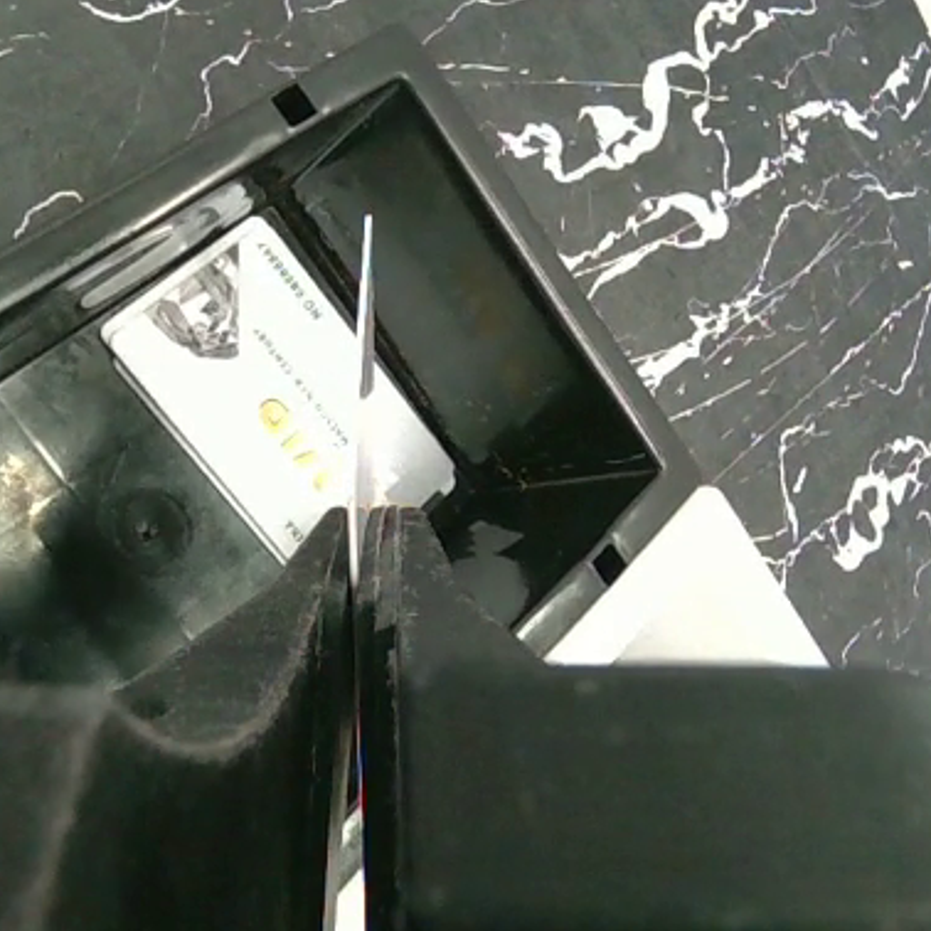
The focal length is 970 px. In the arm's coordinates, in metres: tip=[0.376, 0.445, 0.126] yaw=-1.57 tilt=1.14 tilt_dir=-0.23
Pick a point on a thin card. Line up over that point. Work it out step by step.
Thin card: pixel (237, 348)
Going straight down, the gripper lands at: (193, 557)
Gap right in the image ~ 0.008 m
Gap up in the image ~ 0.052 m
Image right, in the arm's axes = (cos(yaw), sin(yaw)) = (cos(-1.57), sin(-1.57)) = (0.001, -1.000)
Image up, in the arm's axes = (-sin(yaw), cos(yaw)) = (1.000, 0.001)
Move = gap right * image right + gap up * image up = 0.008 * (0.001, -1.000) + 0.052 * (1.000, 0.001) = (0.052, -0.008) m
Target = tip + move = (0.376, 0.445) + (0.052, -0.008) = (0.428, 0.437) m
Length of the move = sqrt(0.052**2 + (-0.008)**2) = 0.053 m
Lined up before moving (within 0.02 m)? 0.053 >= 0.02, so no
